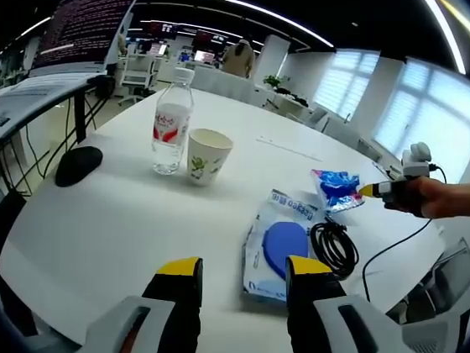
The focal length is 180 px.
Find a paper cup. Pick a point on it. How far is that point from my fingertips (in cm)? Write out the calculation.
Where the fingertips would meet: pixel (240, 249), depth ≈ 12.4 cm
Paper cup: pixel (210, 148), depth ≈ 24.8 cm
Forward = object depth - fingertip depth = 24.8 - 12.4 = 12.4 cm
Right of the fingertips ≈ -4.6 cm
Down from the fingertips ≈ -9.7 cm
Distance = sqrt(forward^2 + right^2 + down^2) = sqrt(12.4^2 + (-4.6)^2 + (-9.7)^2) = 16.4 cm
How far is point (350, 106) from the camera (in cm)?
288.3
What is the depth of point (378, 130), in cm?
222.6
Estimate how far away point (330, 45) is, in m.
3.25
